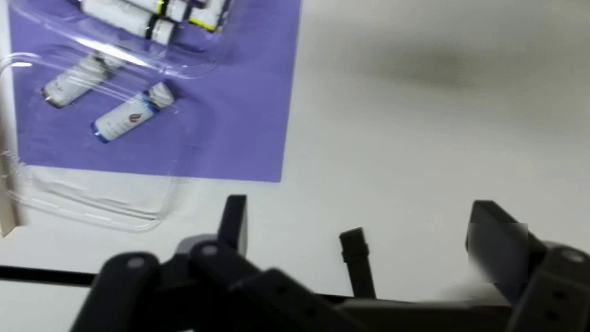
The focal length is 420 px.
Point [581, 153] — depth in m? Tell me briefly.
The z-distance from the camera to point [581, 153] is 0.480 m.
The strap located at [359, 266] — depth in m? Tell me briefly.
The z-distance from the camera to the strap located at [359, 266] is 0.480 m.
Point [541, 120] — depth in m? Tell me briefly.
The z-distance from the camera to point [541, 120] is 0.461 m.
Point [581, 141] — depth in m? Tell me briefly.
The z-distance from the camera to point [581, 141] is 0.476 m.
